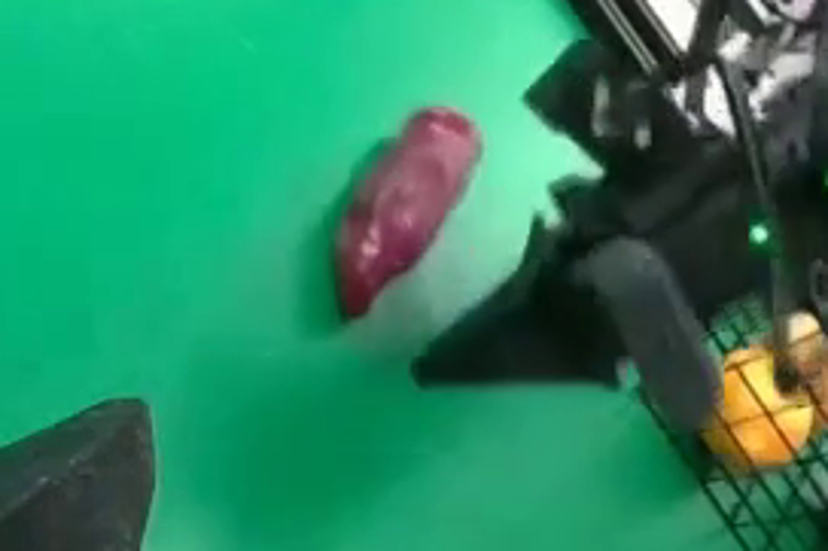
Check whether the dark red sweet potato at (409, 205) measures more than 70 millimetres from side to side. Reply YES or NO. NO
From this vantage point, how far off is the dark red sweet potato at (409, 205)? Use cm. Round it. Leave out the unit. 44
